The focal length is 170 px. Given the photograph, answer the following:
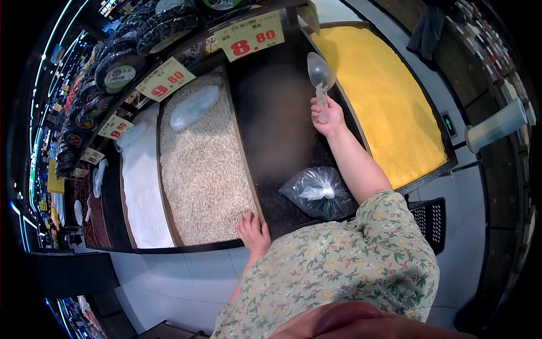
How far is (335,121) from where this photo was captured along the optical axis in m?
0.405

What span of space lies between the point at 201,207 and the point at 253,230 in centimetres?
22.0

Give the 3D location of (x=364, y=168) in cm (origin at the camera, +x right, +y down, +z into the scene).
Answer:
(20.1, 0.7, 36.7)

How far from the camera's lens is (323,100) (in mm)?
439

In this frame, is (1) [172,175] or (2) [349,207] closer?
(2) [349,207]

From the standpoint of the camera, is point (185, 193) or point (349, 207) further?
point (185, 193)

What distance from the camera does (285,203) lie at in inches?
20.61

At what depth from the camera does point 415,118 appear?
41.9 centimetres

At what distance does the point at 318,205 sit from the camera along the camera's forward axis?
1.528 ft

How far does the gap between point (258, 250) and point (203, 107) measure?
53.1cm

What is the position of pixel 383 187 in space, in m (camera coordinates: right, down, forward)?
(0.249, 0.054, 0.354)

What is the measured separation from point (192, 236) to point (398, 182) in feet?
2.659

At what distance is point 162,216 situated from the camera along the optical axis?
2.046ft

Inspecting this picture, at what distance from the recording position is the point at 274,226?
53.7cm

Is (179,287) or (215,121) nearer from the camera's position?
(215,121)

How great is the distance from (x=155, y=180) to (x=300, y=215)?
64.0 cm

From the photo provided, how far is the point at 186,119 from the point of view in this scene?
587 mm

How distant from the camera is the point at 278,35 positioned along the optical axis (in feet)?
1.571

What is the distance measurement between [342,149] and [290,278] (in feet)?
0.989

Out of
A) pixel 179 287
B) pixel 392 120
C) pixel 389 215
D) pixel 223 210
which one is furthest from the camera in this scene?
pixel 179 287

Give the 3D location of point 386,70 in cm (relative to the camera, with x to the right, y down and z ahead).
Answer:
(37.9, -32.6, 44.9)

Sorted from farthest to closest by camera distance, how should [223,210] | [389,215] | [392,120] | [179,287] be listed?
[179,287] → [223,210] → [392,120] → [389,215]

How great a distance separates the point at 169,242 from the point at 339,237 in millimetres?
709
